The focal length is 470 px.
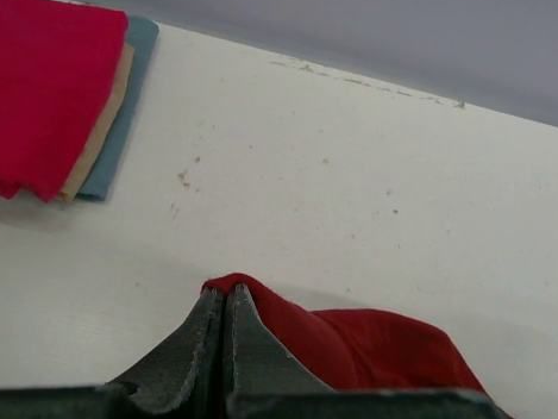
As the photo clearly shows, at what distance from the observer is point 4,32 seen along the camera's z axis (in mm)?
453

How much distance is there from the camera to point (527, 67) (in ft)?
2.14

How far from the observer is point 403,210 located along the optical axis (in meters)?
0.60

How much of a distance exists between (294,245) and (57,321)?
0.884 feet

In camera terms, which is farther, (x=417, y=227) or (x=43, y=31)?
(x=417, y=227)

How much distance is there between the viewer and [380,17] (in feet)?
2.04

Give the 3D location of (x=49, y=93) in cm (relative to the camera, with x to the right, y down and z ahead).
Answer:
(-22.9, -11.6, 45.0)

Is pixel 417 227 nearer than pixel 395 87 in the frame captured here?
Yes

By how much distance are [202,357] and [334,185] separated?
51.5 centimetres

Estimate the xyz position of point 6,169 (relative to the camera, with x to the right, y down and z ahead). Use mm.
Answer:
(-252, -37, 414)

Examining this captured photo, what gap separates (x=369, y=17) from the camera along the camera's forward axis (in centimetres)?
62.5

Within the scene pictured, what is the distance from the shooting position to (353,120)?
2.106ft

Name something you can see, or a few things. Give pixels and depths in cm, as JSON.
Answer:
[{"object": "pinkish-red t-shirt", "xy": [4, 81], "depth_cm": 43.6}, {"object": "blue-grey t-shirt", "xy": [138, 44], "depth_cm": 59.7}]

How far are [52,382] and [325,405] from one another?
0.49 m

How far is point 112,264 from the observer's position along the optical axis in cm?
49.8

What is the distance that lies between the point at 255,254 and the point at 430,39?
381 mm

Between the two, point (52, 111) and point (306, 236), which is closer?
point (52, 111)

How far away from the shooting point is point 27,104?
17.23 inches
